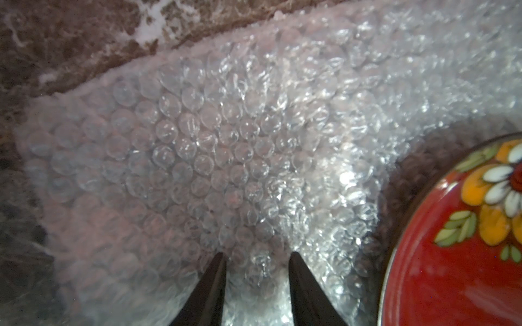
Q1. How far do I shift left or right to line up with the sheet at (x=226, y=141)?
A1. Left: 16 millimetres.

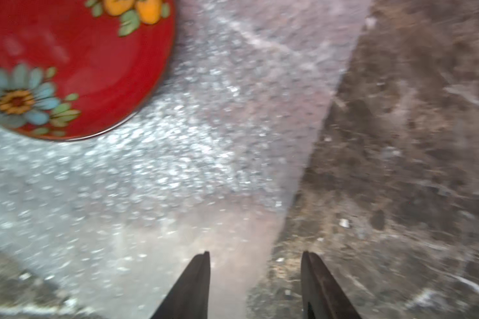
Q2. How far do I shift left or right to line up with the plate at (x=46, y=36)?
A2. Left: 150 millimetres.

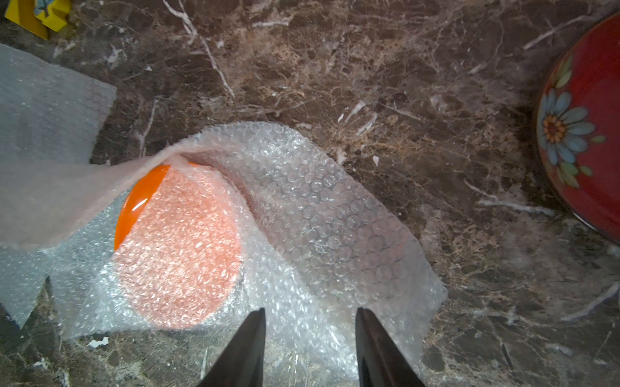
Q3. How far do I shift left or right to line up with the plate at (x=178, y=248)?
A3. Left: 120 millimetres.

